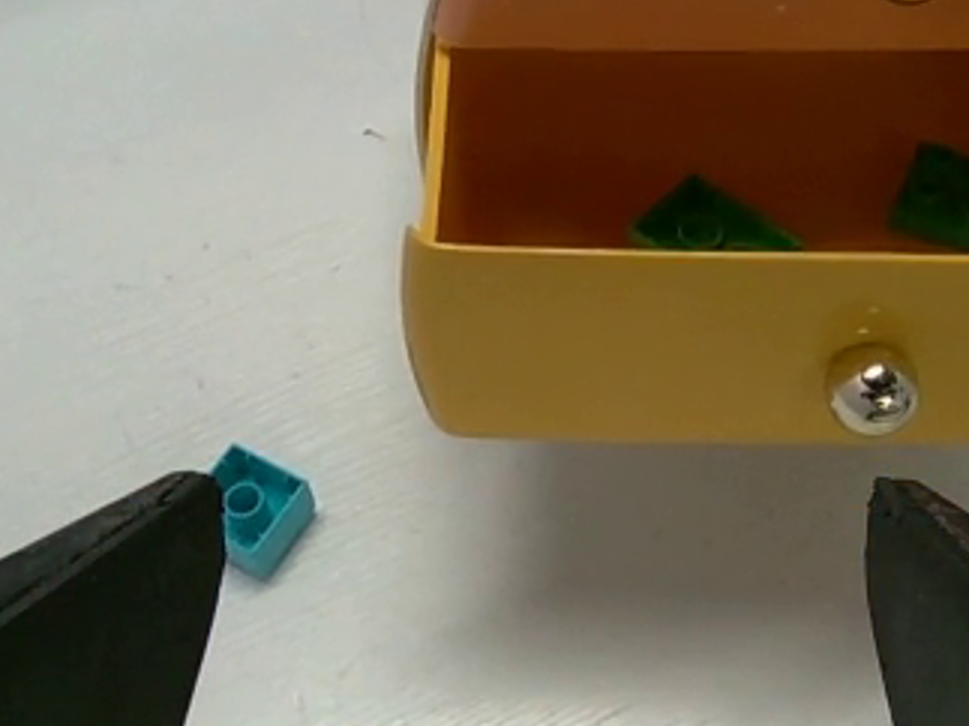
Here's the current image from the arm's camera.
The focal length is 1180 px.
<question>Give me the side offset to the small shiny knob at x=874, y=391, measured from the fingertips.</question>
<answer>7.5 centimeters right, more or less.</answer>
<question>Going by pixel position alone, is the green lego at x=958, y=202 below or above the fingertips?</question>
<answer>In the shot, the green lego at x=958, y=202 is above the fingertips.</answer>
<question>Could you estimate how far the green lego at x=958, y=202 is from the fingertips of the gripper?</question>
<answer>I estimate 25.0 centimeters.</answer>
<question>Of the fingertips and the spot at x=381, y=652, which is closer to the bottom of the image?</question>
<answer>The spot at x=381, y=652 is nearer the bottom of the image than the fingertips.</answer>
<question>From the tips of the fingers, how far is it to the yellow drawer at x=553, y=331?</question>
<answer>Around 13.6 centimeters, I'd say.</answer>
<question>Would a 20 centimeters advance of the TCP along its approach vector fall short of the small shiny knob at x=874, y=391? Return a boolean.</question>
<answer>false</answer>
